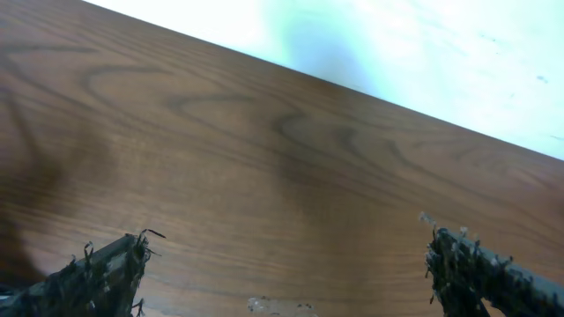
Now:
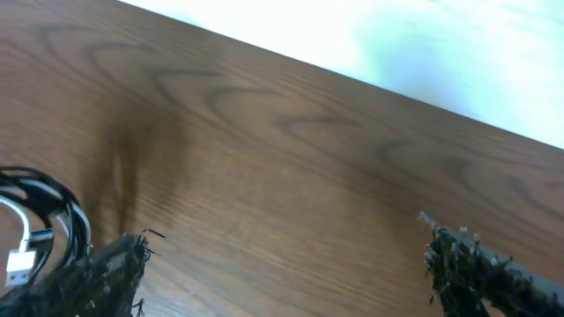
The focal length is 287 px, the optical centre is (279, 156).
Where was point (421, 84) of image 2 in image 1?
[309, 59]
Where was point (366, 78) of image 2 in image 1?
[258, 54]
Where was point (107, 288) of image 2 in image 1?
on the gripper
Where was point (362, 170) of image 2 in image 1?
[260, 146]
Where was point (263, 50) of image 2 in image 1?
[145, 23]
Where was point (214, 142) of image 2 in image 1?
[93, 129]
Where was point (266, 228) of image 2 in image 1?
[163, 216]
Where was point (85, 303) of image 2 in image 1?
on the gripper
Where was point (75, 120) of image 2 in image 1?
out of view
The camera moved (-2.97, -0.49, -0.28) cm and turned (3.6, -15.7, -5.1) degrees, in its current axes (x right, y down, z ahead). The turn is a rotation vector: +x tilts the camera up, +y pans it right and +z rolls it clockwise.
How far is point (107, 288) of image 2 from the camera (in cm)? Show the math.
Same point in image 1: it moves with the camera, so can't triangulate
Depth by eye ≈ 7.5 cm
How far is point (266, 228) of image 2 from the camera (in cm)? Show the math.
Same point in image 1: (163, 216)
Lens distortion: small
Corrected for the turn = (163, 216) rotated by (-3.6, 15.7, 5.1) degrees = (241, 224)
Disparity in x = 241 − 266 = -25 px
Pixels from centre = 241 − 279 = -38 px
Depth = (focal length × move right − pixels from centre × move ahead) / disparity = (287 × (-2.97) − (-38) × (-0.28)) / (-25) = (-852.39 − 10.64) / (-25) = -863.03 / (-25) = 34.5 cm
